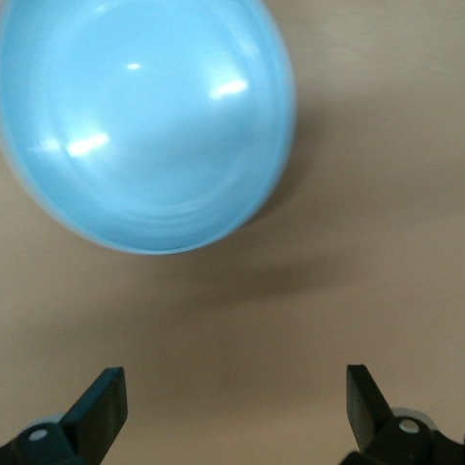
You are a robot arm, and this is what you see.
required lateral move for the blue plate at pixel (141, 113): left
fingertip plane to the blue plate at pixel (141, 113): 11 cm
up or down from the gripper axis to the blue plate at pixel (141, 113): up
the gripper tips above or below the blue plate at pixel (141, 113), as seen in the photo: below
